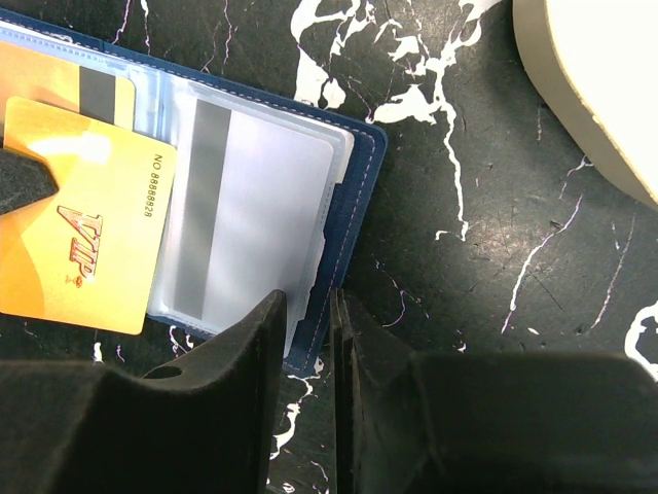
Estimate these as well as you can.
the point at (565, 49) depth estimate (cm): 7.5
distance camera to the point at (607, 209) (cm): 12.4
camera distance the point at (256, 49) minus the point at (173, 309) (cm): -3.8
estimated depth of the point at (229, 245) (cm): 14.9
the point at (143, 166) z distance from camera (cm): 14.1
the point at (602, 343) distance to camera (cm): 14.0
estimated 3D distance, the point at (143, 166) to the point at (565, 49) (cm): 12.8
